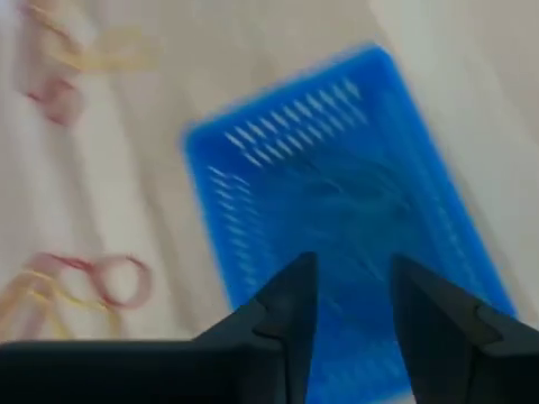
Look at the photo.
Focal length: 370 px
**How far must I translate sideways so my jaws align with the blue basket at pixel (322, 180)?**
left: 1.1 cm

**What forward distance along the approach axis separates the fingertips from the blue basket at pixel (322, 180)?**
approx. 12.2 cm

